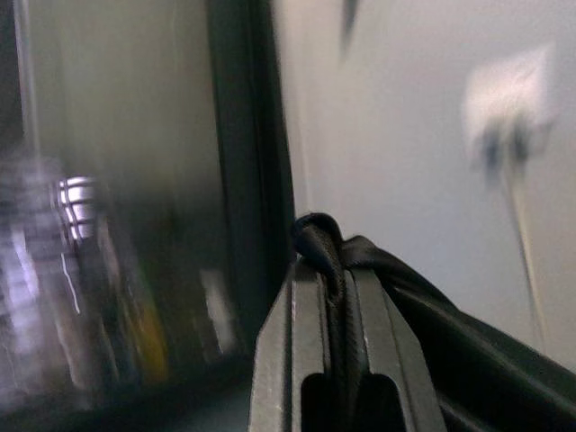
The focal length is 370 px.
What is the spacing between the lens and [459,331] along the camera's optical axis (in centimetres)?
8.6

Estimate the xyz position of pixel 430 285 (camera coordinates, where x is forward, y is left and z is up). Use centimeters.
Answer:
(9.6, -3.8, -1.9)

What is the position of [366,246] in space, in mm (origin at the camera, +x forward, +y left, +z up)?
(102, -22, -10)

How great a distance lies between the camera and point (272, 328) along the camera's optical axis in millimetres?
76

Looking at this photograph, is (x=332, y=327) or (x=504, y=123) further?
(x=504, y=123)

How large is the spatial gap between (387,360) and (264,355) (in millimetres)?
23

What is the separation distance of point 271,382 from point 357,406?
0.02 meters

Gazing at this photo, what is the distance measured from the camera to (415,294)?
93 millimetres

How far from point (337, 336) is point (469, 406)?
0.04 m

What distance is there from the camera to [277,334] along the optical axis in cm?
7.5

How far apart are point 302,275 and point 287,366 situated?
0.085 ft

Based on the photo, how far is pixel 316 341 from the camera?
0.235ft

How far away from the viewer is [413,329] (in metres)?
0.09

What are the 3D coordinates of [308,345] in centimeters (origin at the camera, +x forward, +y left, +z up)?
(7.1, -0.4, -2.6)

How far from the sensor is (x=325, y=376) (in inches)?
2.63

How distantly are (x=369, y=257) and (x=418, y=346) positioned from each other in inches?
1.10

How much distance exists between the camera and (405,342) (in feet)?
0.24

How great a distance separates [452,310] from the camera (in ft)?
0.29
